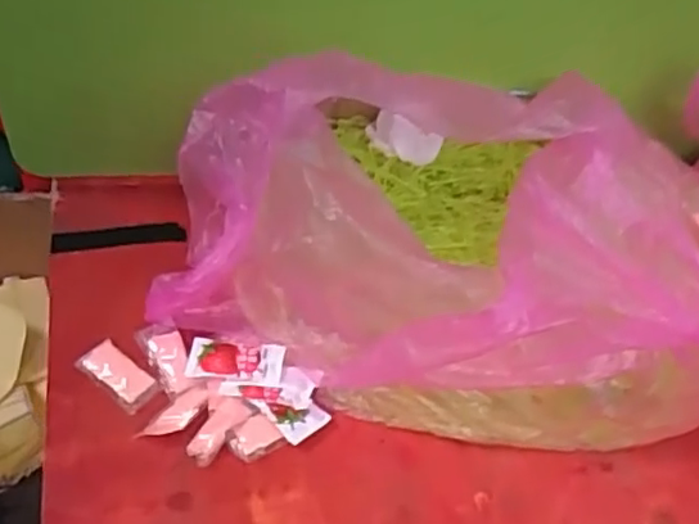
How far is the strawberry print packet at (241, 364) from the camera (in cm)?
44.1
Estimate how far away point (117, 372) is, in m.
0.437
